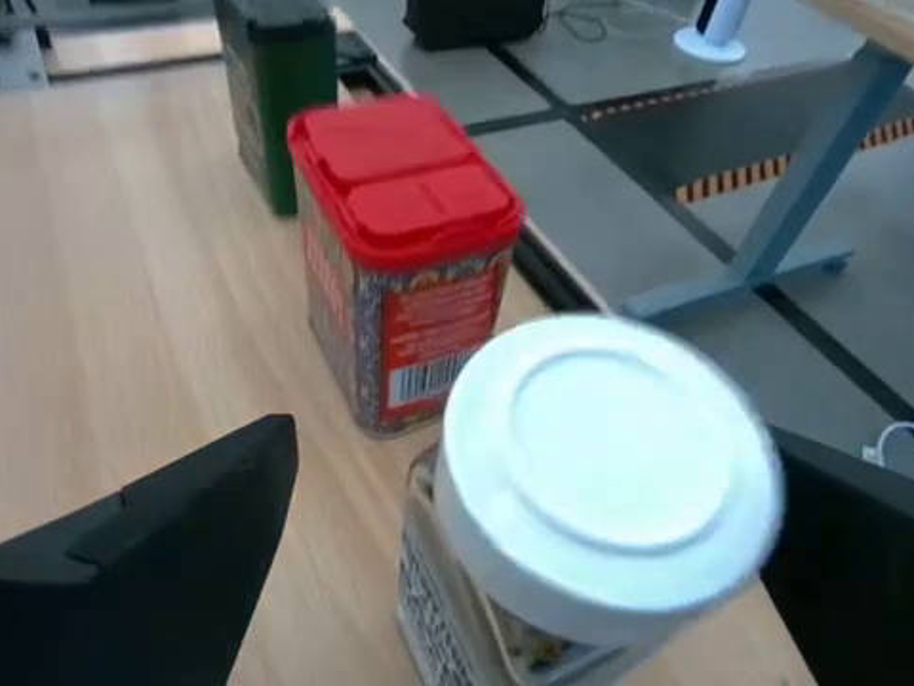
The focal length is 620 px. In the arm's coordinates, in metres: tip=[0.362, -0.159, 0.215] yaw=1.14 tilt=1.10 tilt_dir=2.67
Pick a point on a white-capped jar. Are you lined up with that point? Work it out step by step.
White-capped jar: at (593, 505)
Spot straight below the gripper: (511, 441)
Gap right in the image ≈ 0.006 m
Gap up in the image ≈ -0.023 m
Image right, in the arm's axes = (cos(yaw), sin(yaw)) = (cos(1.14), sin(1.14)) = (0.418, 0.909)
Image up, in the arm's axes = (-sin(yaw), cos(yaw)) = (-0.909, 0.418)
Move = gap right × image right + gap up × image up = 0.006 × (0.418, 0.909) + (-0.023) × (-0.909, 0.418) = (0.023, -0.004) m
Goal = tip + move = (0.362, -0.159) + (0.023, -0.004) = (0.385, -0.163) m
Length of the move = √(0.023² + (-0.004)²) = 0.023 m
Lined up (within 0.02 m)? 0.023 ≥ 0.02, so no
